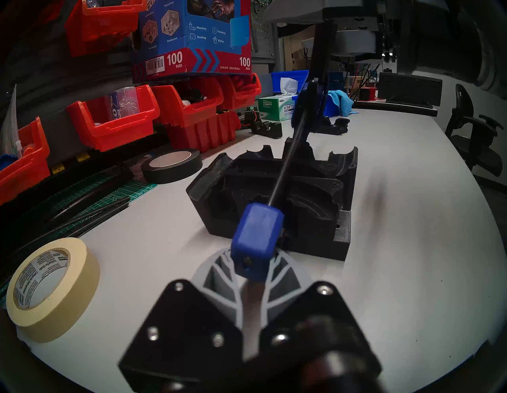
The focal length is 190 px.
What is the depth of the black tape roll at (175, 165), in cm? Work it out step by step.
Actual size ≈ 10.3 cm
Edges: (144, 176), (200, 156)
Size in pixels = √((200 - 144)² + (176 - 156)²) = 59 px
Depth = focal length · actual size / size in pixels = 190 · 10.3 / 59 = 33.2 cm
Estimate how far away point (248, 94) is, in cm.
42.4
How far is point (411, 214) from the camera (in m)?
0.18
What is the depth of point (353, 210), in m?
0.20
